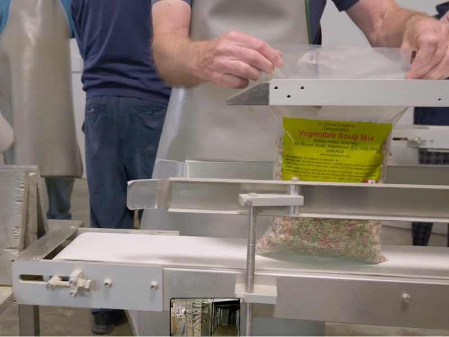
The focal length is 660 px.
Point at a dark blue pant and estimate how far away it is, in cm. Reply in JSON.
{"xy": [118, 153], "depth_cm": 272.5}
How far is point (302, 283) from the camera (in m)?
1.150
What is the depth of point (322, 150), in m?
1.245
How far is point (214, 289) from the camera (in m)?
1.163
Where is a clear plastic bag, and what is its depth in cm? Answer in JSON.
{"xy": [329, 167], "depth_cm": 124.3}
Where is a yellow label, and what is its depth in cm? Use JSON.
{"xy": [333, 150], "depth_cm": 123.9}
